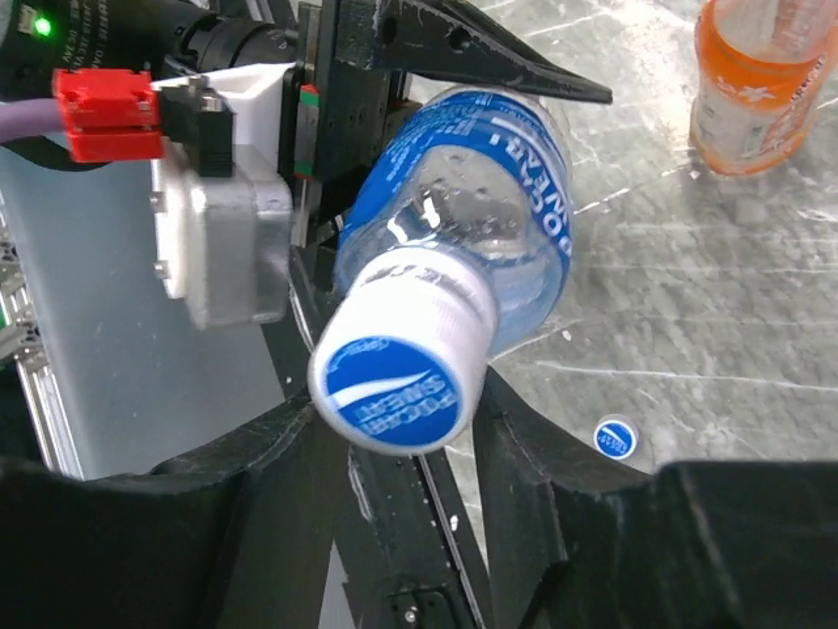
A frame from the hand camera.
Set the gripper width for the bottle located at (452, 267): how wide is it, in inches?
Answer:
2.4 inches
